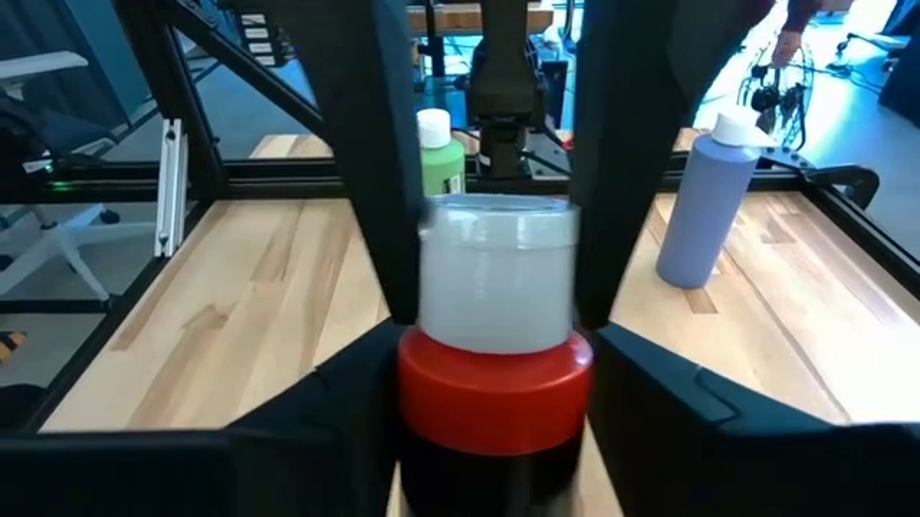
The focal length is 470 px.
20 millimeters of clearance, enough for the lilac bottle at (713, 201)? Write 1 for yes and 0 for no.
0

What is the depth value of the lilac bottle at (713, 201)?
0.38 meters

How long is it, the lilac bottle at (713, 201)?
0.16 meters

